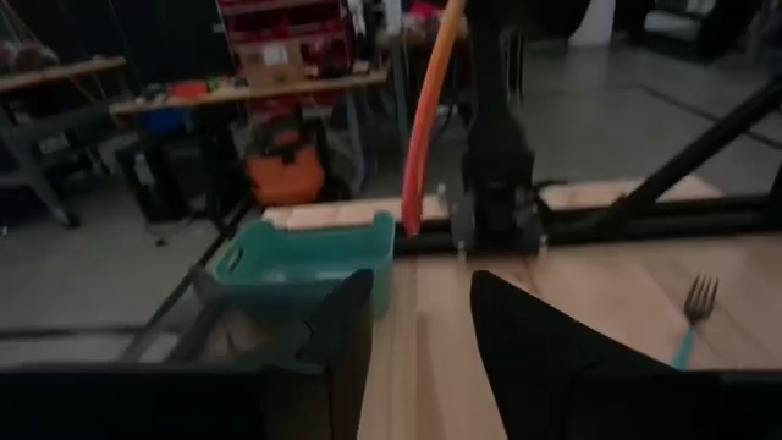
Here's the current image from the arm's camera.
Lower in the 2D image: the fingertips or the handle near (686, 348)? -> the handle near (686, 348)
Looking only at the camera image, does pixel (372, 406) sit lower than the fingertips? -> yes
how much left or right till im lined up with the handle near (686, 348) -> right 0.265 m
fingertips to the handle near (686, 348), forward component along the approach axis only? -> 0.211 m
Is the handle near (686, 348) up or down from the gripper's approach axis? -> down
